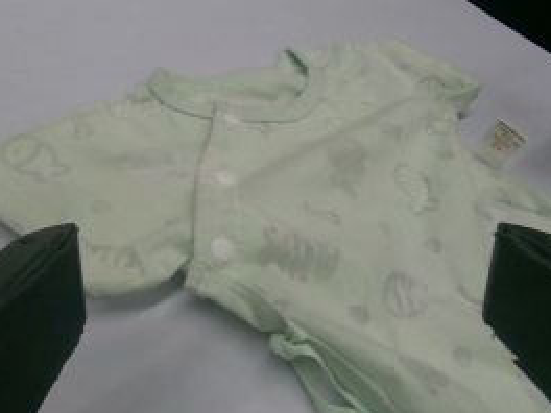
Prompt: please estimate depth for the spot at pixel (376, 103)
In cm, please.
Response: That's 29.4 cm.

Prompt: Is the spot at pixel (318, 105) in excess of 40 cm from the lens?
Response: no

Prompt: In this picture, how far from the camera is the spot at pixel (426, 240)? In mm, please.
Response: Maybe 222 mm.

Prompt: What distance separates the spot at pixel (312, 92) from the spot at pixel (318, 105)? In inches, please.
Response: My estimate is 0.4 in.

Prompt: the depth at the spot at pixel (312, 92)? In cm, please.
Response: 28.0 cm or so.

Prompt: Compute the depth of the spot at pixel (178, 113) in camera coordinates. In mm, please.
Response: I'd estimate 236 mm.

